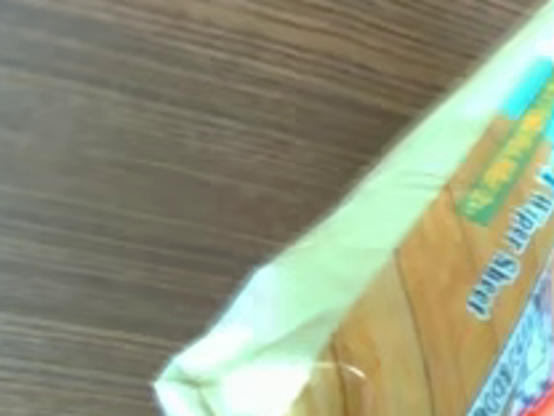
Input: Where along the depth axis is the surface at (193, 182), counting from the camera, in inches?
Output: ~9.8 in
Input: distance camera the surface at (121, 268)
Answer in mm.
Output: ~246 mm
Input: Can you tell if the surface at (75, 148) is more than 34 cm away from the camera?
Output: No
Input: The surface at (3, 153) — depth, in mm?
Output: ~238 mm
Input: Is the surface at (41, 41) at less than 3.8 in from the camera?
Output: No
